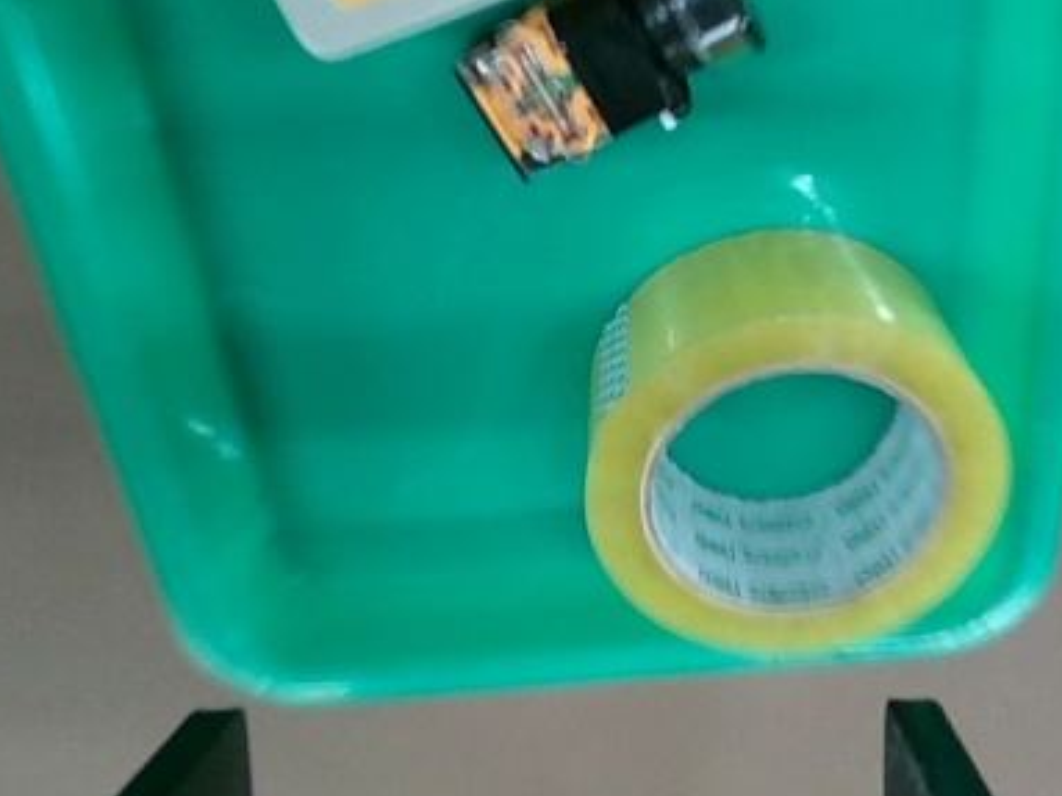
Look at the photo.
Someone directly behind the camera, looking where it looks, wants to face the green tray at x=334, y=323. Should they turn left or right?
Left.

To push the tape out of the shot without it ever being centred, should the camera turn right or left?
Left.

